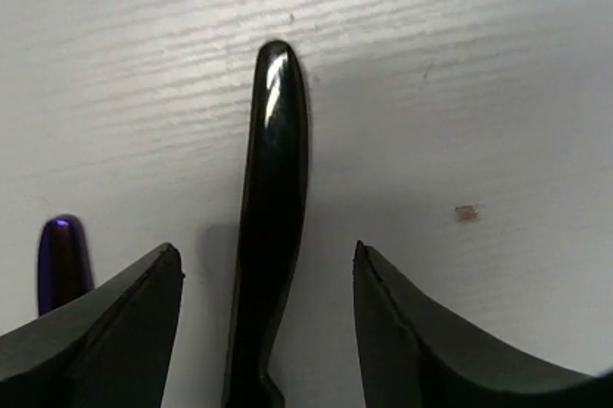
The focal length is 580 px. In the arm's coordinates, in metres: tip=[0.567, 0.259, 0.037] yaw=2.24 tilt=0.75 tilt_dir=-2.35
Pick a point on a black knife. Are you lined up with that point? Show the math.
Black knife: at (279, 136)
Spot straight below the gripper: (272, 250)
Error right in the image ≈ 0.002 m
Error up in the image ≈ 0.032 m
Image right, in the arm's axes = (cos(yaw), sin(yaw)) = (cos(2.24), sin(2.24)) = (-0.620, 0.784)
Image up, in the arm's axes = (-sin(yaw), cos(yaw)) = (-0.784, -0.620)
Move = error right · image right + error up · image up = 0.002 · (-0.620, 0.784) + 0.032 · (-0.784, -0.620) = (-0.026, -0.018) m
New position = tip + move = (0.567, 0.259) + (-0.026, -0.018) = (0.541, 0.241) m
Distance to move = √((-0.026)² + (-0.018)²) = 0.032 m
Lined up (within 0.02 m)? 0.032 ≥ 0.02, so no
